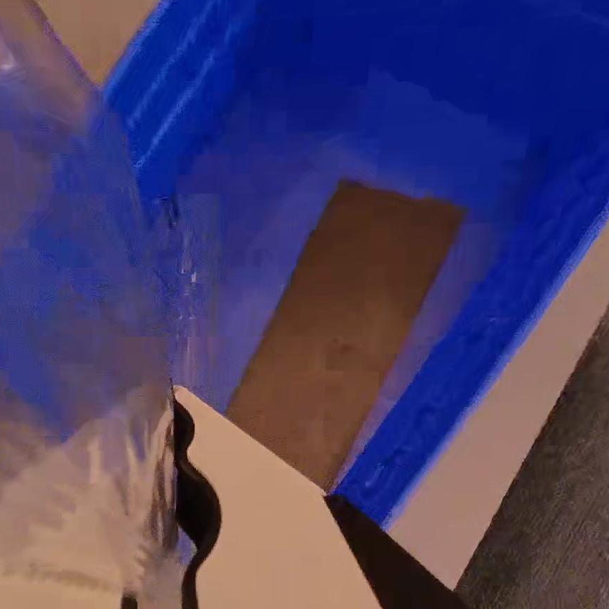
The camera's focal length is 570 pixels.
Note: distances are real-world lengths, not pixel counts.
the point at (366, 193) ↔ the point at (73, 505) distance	320 mm
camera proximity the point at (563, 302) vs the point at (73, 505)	the point at (73, 505)
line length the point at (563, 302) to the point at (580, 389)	817 mm
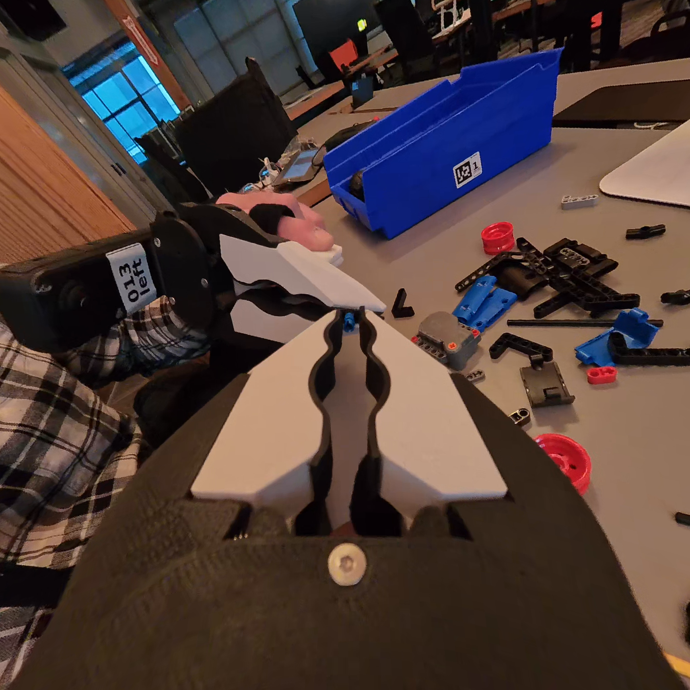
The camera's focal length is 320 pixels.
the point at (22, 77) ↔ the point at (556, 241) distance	5691 mm
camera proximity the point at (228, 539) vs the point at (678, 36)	the point at (228, 539)
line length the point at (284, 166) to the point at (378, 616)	1050 mm
